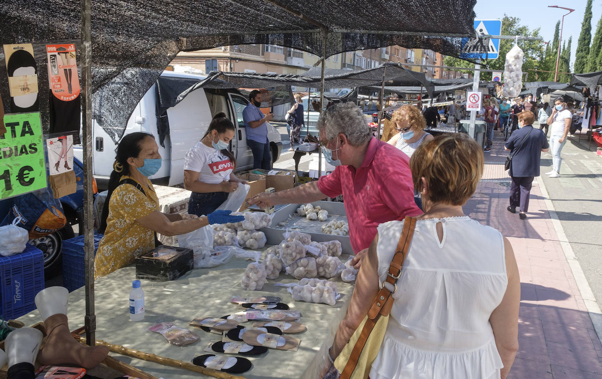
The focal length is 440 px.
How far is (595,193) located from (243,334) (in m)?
10.9

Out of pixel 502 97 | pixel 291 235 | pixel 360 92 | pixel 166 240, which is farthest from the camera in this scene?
pixel 502 97

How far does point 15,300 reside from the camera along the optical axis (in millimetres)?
3732

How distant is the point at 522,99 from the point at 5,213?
72.7 ft

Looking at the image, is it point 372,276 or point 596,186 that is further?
point 596,186

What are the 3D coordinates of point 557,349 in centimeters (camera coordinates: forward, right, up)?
(381, 224, -141)

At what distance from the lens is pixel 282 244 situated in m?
3.07

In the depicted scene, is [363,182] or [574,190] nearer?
[363,182]

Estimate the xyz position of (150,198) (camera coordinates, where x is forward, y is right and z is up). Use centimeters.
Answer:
(305, -105, -6)

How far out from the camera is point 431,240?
151cm

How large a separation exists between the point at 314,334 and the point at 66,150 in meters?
1.78

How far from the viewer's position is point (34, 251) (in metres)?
3.88

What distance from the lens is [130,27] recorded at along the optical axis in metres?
3.46

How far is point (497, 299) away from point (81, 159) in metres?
6.80

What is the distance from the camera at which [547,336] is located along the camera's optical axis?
159 inches

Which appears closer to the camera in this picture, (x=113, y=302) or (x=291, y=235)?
(x=113, y=302)

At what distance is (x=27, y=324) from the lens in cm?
216

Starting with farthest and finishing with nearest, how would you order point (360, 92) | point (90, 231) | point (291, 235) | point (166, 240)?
point (360, 92), point (166, 240), point (291, 235), point (90, 231)

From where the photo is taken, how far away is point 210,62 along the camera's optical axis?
16.5m

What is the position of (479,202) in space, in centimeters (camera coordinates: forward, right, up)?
(915, 375, -28)

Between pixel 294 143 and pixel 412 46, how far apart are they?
10739mm

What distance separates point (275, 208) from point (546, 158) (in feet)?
47.9

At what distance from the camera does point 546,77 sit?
47.8 m
